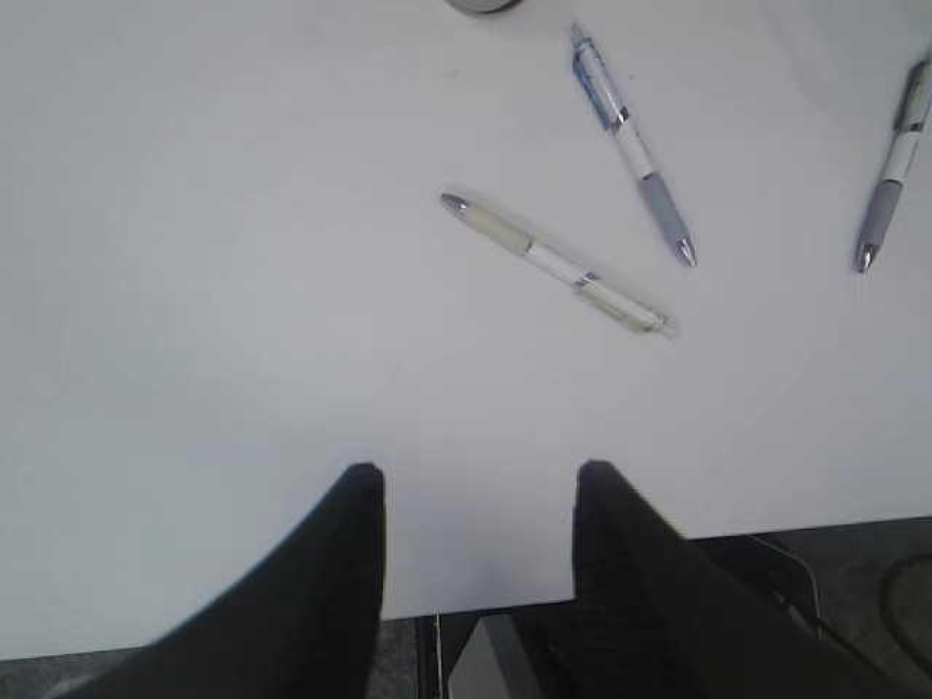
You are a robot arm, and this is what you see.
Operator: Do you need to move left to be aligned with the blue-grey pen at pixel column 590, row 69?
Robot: nope
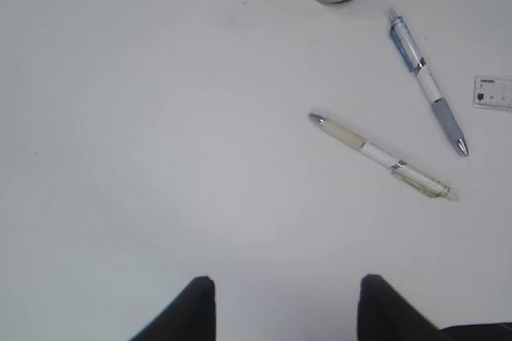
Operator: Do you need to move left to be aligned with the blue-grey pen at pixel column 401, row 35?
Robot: nope
